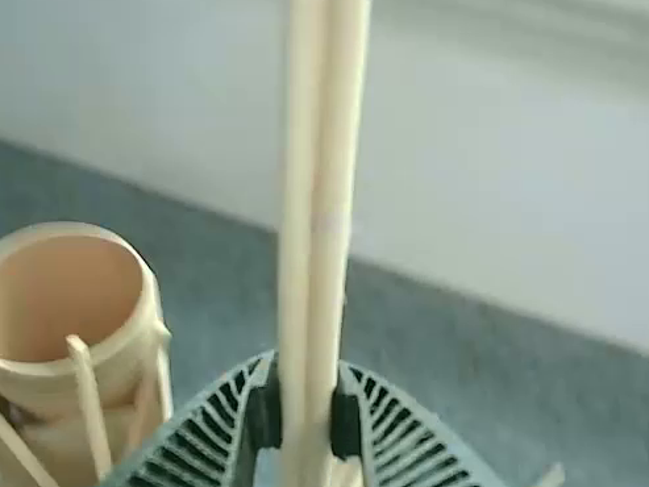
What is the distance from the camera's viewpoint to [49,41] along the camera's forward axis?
1.702 feet

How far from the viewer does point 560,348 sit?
1.545 ft

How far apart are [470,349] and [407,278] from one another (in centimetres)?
8.8

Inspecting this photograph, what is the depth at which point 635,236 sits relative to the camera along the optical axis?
1.402 ft

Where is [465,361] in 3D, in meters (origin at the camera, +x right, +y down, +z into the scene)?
(0.110, 0.092, 0.459)

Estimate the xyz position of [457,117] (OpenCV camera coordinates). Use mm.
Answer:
(95, -90, 424)

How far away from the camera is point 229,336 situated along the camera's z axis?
46.8cm

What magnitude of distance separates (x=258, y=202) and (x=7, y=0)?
10.32 inches

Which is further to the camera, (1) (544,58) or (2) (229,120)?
(2) (229,120)

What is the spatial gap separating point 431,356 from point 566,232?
0.462ft

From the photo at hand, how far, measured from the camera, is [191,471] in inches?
3.55

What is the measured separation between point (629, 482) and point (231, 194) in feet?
1.29

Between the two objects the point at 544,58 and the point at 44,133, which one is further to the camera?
the point at 44,133

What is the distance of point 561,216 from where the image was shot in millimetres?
441

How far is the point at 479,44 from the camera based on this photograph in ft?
1.26

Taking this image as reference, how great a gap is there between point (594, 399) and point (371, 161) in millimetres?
249

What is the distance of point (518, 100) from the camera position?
399 mm

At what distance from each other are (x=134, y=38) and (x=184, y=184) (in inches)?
5.43

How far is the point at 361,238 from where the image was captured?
1.739 ft

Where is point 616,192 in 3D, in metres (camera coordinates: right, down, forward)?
(0.206, -0.036, 0.413)
